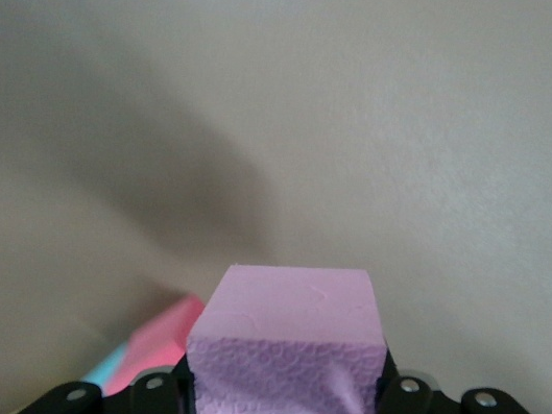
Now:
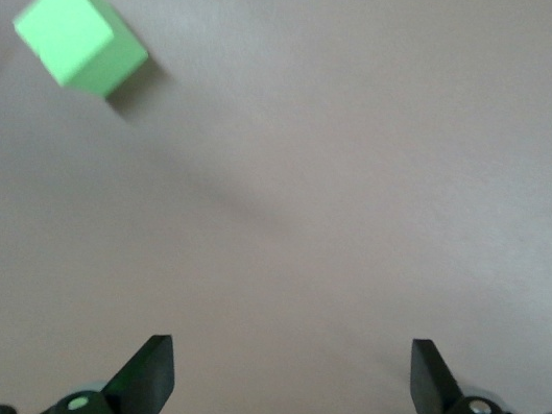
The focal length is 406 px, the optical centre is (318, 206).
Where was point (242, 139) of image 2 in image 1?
out of view
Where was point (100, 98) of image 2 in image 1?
out of view
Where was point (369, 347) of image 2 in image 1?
[255, 142]
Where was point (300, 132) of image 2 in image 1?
out of view
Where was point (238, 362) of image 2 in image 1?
[57, 128]
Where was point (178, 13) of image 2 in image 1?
out of view
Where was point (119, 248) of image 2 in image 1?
out of view
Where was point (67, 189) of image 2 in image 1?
out of view
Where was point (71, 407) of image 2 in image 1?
on the gripper
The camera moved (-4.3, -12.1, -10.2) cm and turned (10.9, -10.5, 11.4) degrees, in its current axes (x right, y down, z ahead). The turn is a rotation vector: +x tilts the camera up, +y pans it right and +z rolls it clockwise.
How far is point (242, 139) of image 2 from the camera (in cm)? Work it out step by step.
In image 1: out of view, so can't triangulate
Estimated depth ~ 37.1 cm
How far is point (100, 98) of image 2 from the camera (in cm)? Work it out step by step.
In image 1: out of view, so can't triangulate
Estimated depth ~ 37.5 cm
